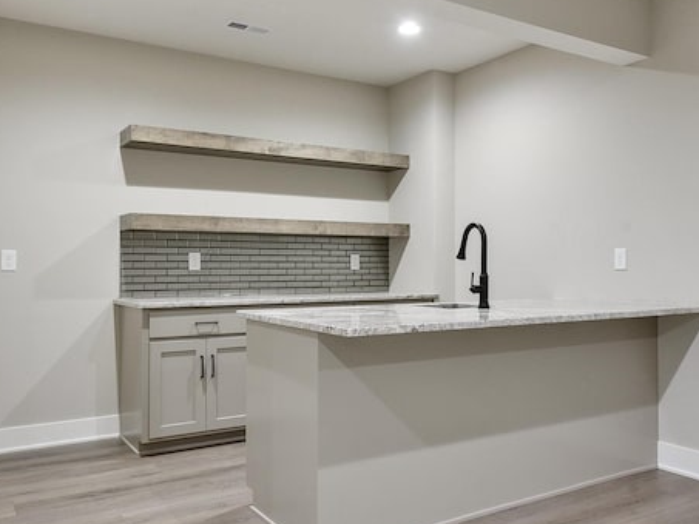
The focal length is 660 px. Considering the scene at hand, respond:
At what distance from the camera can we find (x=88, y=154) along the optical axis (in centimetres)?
411

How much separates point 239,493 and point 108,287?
5.68ft

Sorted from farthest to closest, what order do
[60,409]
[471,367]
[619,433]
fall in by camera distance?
[60,409] > [619,433] > [471,367]

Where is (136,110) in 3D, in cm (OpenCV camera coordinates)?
(-135, -97, 425)

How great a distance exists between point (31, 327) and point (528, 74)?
340 centimetres

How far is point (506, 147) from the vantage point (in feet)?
14.2

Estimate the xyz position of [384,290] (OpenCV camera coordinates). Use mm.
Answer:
(287, 229, 5256)

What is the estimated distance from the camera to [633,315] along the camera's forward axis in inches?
112

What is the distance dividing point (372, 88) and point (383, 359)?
3.20m

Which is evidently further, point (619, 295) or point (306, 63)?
point (306, 63)

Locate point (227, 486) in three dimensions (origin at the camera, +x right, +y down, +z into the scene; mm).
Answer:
(-582, 1077, 3195)

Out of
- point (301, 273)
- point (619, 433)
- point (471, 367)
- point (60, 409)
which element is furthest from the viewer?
point (301, 273)

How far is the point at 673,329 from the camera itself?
3.33 meters

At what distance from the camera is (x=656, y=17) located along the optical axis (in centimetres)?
340

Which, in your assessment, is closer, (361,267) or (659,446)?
(659,446)

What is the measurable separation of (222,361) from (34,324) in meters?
1.12

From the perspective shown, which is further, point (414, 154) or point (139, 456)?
point (414, 154)

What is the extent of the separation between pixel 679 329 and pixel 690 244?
1.45 feet

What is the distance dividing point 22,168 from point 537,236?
3.12 meters

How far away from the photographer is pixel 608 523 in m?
2.61

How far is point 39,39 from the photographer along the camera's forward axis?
398 cm

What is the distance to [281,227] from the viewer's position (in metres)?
4.48

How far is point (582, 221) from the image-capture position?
3776 mm
